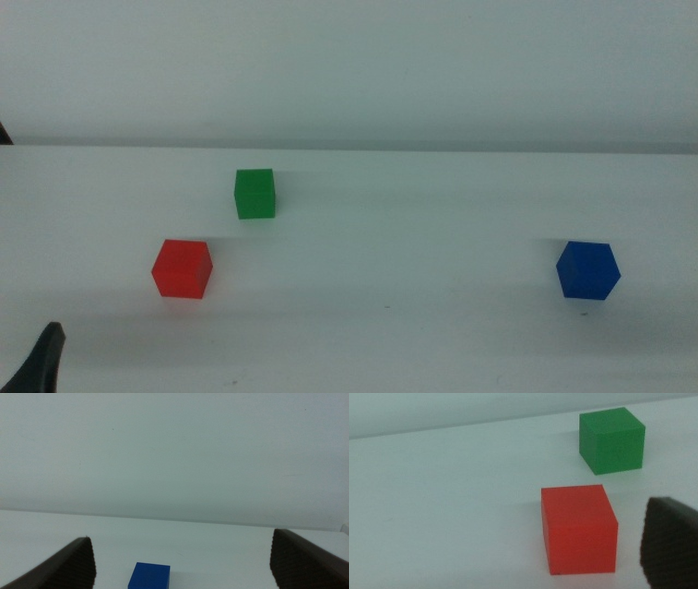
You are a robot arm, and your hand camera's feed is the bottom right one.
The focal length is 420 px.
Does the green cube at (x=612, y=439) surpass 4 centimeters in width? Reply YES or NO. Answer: YES
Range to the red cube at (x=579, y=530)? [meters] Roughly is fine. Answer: Estimated at 0.30 meters.
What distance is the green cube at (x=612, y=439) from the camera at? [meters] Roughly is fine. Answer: Maybe 0.42 meters.
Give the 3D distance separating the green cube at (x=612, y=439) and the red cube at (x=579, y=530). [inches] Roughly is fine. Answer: Around 6 inches, point to point.
